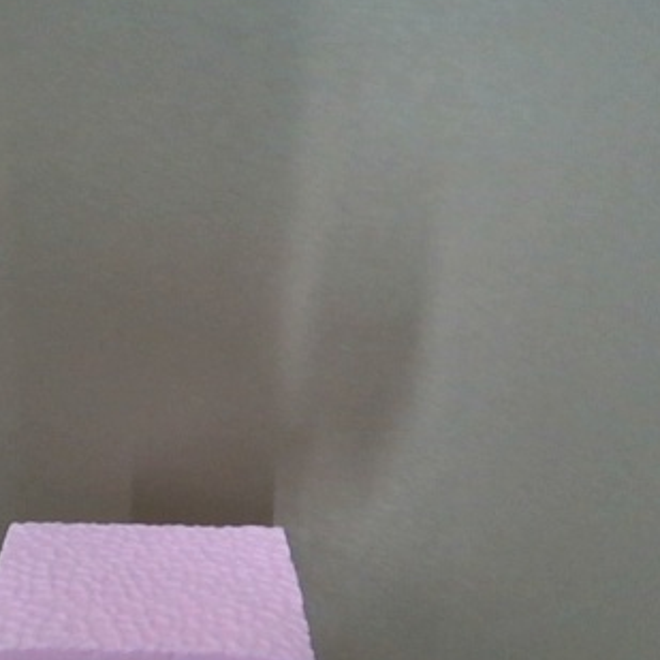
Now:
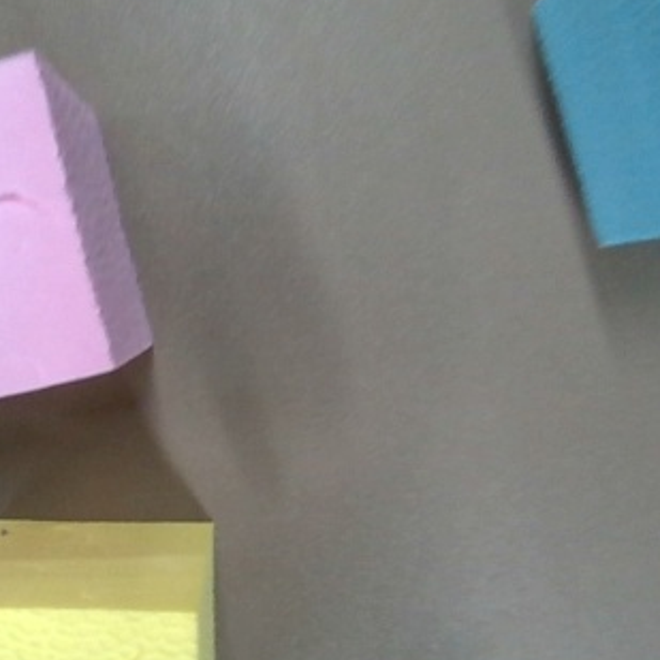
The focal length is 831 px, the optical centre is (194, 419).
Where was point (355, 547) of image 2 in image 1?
out of view
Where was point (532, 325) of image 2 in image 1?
out of view
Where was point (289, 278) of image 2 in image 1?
out of view
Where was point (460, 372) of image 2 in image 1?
out of view
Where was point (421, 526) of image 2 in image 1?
out of view
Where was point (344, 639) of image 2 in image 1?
out of view
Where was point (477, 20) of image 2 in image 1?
out of view
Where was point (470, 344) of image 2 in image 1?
out of view
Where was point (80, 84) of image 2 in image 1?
out of view
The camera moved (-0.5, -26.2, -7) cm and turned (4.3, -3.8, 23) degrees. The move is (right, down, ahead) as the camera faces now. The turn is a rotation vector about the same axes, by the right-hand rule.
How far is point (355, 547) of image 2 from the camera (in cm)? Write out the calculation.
Match in image 1: out of view, so can't triangulate
Depth by eye ≈ 22.1 cm
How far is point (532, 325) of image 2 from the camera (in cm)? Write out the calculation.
Match in image 1: out of view, so can't triangulate
Depth by eye ≈ 20.9 cm
